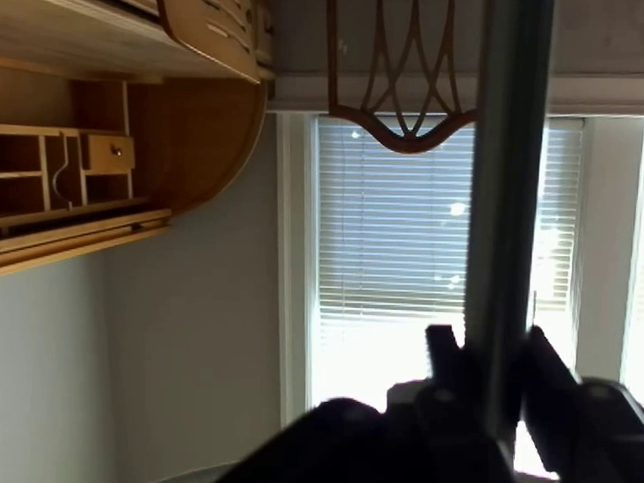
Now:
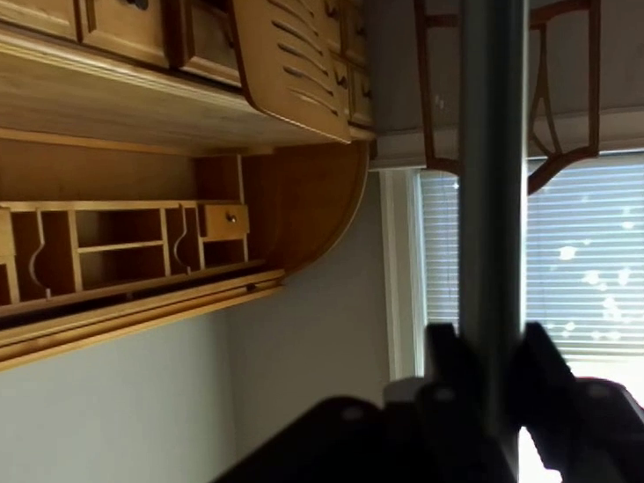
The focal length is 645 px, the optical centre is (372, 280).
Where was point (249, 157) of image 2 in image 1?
[135, 85]
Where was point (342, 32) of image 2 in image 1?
out of view
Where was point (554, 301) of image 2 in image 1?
[443, 255]
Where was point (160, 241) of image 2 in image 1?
[39, 172]
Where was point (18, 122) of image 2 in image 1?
out of view
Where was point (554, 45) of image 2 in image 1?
[461, 3]
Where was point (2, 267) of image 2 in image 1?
out of view
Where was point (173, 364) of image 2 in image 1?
[44, 305]
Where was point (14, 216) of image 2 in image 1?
out of view
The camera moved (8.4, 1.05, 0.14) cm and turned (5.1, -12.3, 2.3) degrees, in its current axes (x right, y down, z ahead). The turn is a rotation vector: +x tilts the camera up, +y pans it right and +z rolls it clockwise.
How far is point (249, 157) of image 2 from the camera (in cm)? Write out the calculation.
Same point in image 1: (135, 85)
Lens distortion: small
Without the rotation = (135, 85) rotated by (-5.1, 12.3, -2.3) degrees = (280, 161)
Disparity in x = 280 - 249 = 31 px
Pixels from centre = 280 - 372 = -92 px
Depth = (focal length · move right - pixels from centre · move ahead) / disparity = (645 · 8.4 - (-92) · 0.14) / 31 = (5418 - (-12.88)) / 31 = 5430.88 / 31 = 175.2 cm
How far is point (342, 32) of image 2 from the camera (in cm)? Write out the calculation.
Same point in image 1: out of view, so can't triangulate
Depth by eye ≈ 148.0 cm
